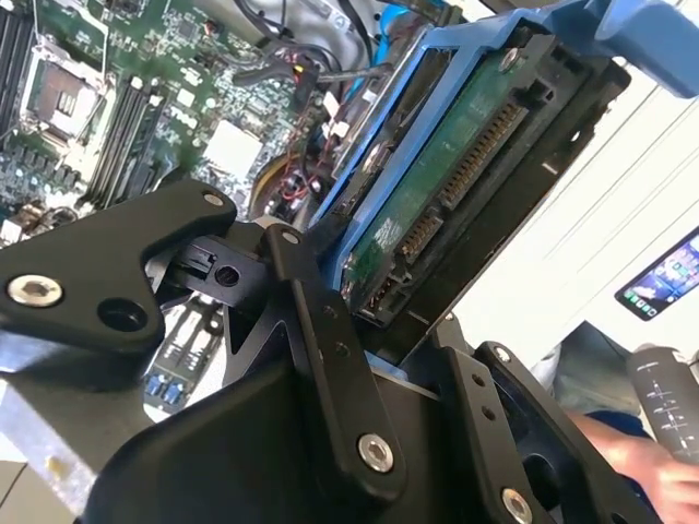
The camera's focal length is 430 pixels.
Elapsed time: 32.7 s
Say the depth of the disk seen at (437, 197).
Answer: I'd say 106 millimeters.
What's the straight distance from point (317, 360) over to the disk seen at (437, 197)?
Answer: roughly 52 millimeters
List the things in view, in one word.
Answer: gripper, drive, motherboard, wires, phone, hand, bottle
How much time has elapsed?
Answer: 32.7 seconds have elapsed.
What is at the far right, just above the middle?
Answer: It is a smartphone with its screen lit.
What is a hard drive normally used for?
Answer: Storing computer data
